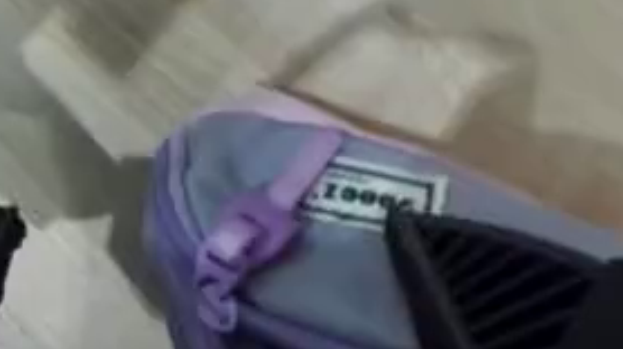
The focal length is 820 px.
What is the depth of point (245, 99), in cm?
26.4
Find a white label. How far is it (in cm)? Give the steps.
Location: (359, 189)
Edges: (315, 186), (443, 207)
Apparent size = sqrt((443 - 315)^2 + (207 - 186)^2) = 130 px
Physical size: about 3.6 cm
Depth = focal length * physical size / apparent size = 820 * 3.6 / 130 = 22.7 cm
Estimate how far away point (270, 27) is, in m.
0.270
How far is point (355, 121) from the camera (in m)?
0.265
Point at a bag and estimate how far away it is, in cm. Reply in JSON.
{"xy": [281, 184], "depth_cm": 21.5}
